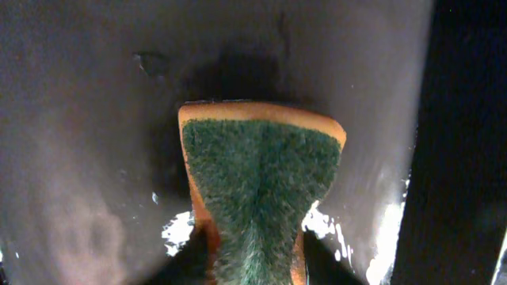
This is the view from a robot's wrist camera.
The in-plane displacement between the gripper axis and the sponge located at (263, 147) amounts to 0.1 inches to the right and 1.4 inches up.
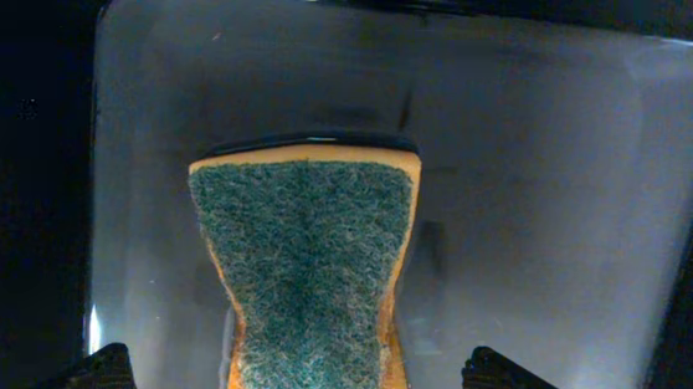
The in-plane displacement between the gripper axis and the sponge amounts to 0.1 inches to the right and 1.3 inches up.
